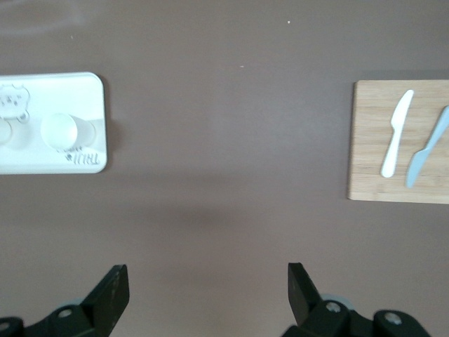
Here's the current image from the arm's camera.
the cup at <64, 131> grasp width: 0.072 metres
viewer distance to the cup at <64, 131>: 0.551 metres
